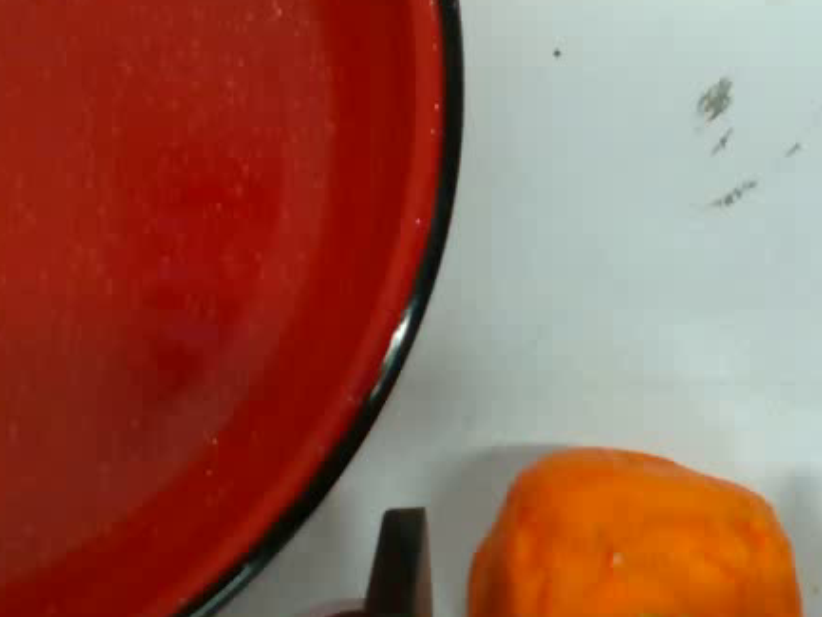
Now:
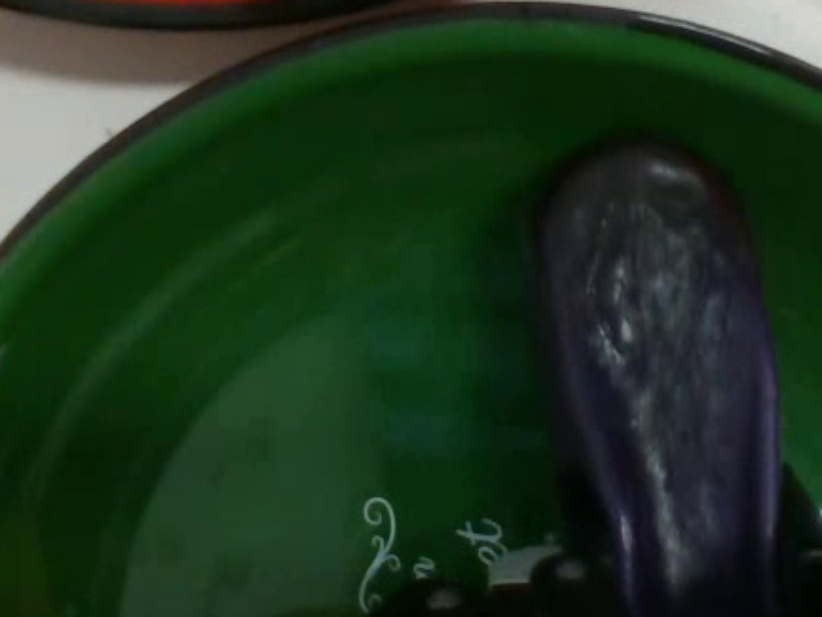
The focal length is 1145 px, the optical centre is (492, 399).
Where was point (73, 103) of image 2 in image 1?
out of view
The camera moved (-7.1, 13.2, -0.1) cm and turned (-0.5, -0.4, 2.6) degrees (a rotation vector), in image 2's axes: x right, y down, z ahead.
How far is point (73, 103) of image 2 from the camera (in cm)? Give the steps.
In image 1: out of view, so can't triangulate
Estimated depth ≈ 22.2 cm
